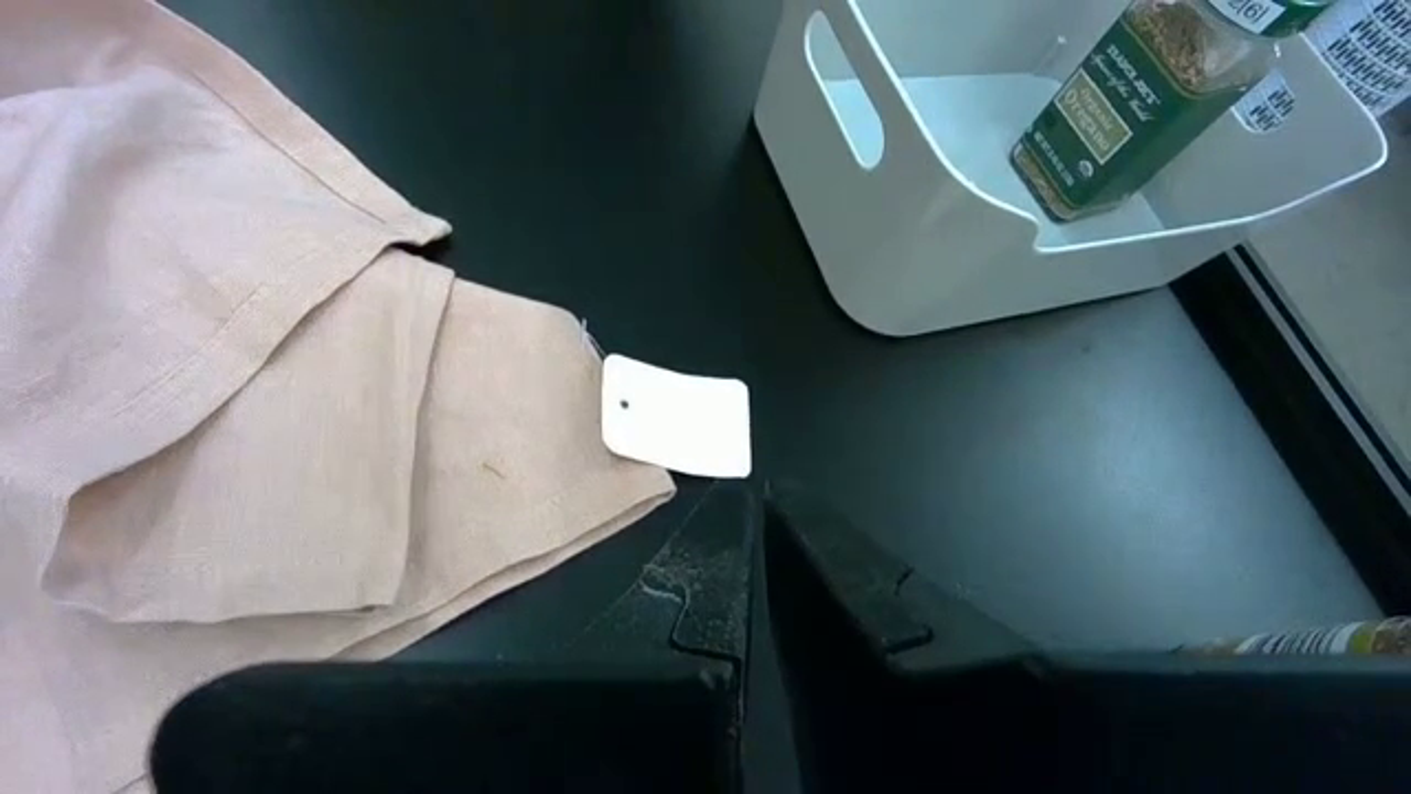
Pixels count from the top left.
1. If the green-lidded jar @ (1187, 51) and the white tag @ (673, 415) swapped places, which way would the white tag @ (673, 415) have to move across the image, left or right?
Right
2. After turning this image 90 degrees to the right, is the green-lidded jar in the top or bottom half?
Bottom
